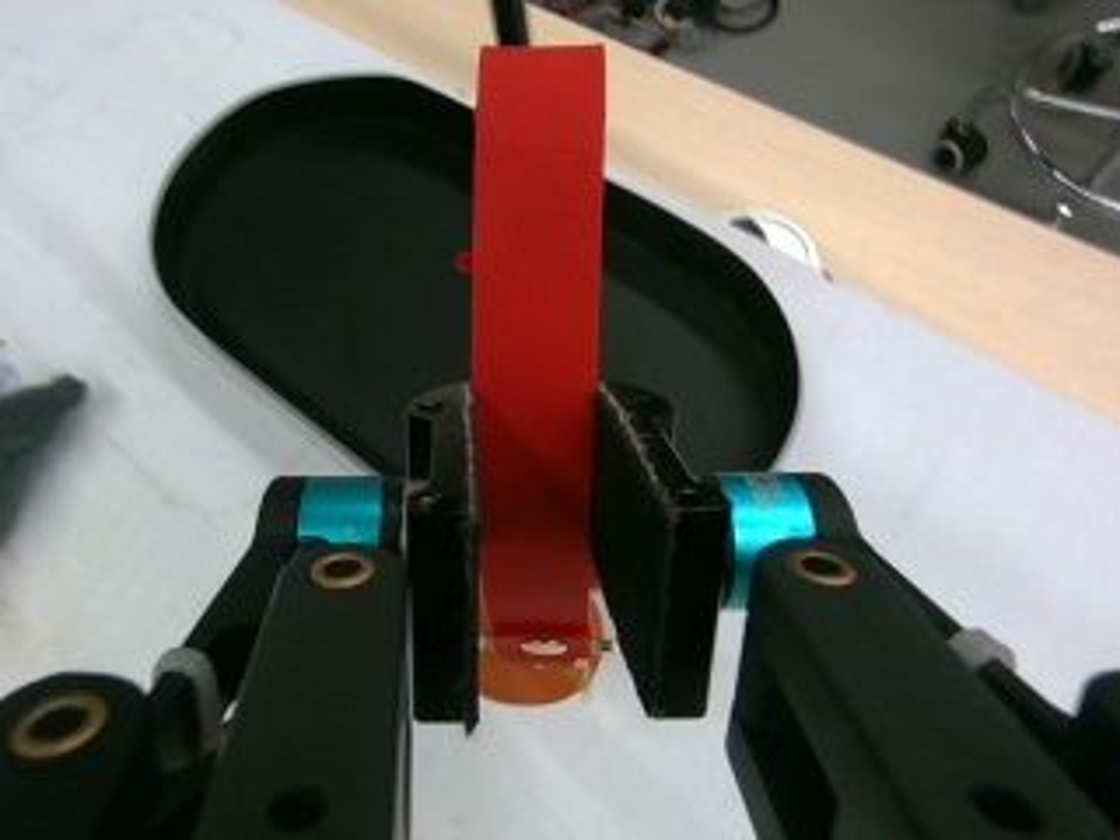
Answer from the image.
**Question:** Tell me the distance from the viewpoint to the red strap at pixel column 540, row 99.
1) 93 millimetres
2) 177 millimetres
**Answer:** 1)

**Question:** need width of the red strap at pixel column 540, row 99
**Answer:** 16 millimetres

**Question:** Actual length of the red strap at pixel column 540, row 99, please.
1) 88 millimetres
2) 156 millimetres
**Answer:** 1)

